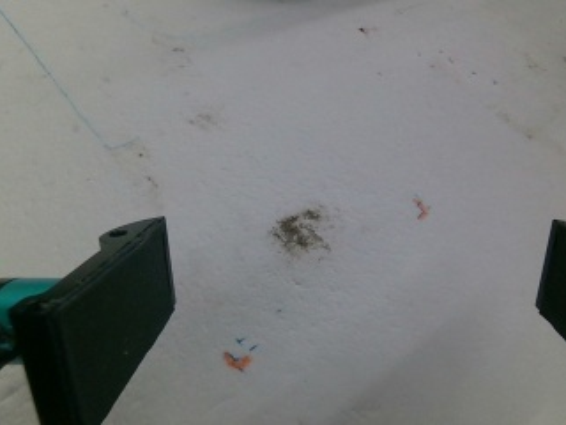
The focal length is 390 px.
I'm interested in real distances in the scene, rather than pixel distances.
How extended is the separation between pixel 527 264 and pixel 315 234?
9.3 cm

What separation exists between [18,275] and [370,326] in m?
0.12

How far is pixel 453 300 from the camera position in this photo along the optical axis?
0.14 meters

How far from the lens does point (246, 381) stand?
123mm

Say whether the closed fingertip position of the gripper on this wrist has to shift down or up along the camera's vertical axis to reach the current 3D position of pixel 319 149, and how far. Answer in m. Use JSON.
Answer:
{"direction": "up", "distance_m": 0.037}

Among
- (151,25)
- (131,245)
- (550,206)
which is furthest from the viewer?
(151,25)

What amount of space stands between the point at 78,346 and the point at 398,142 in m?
0.17

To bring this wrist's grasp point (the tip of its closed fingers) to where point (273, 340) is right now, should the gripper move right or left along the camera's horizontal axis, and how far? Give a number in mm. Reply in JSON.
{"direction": "left", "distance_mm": 23}

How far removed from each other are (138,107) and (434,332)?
0.527 ft

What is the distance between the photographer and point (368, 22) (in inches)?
9.77

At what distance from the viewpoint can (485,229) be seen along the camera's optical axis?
164mm

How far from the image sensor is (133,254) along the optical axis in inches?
3.05

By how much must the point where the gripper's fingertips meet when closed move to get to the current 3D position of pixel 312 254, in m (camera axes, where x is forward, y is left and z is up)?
(0.038, 0.008, -0.009)

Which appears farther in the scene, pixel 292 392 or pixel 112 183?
pixel 112 183

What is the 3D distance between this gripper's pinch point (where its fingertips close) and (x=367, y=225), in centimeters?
5.0

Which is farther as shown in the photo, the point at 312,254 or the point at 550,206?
the point at 550,206

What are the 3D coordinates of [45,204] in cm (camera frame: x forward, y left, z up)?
(15.1, 8.9, 0.3)

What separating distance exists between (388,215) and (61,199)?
0.13 m

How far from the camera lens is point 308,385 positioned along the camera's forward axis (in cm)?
12.3

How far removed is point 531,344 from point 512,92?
0.516 feet

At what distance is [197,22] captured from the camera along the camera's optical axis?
0.23 m

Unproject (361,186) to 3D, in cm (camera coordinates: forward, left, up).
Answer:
(17.1, -3.6, 1.2)

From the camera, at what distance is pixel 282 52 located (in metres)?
0.22

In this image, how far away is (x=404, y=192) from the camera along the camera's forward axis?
171 mm

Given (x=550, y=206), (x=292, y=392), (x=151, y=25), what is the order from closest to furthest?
(x=292, y=392), (x=550, y=206), (x=151, y=25)

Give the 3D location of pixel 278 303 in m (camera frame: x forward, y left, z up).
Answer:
(0.138, 0.001, -0.032)

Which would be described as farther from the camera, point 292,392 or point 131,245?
point 292,392
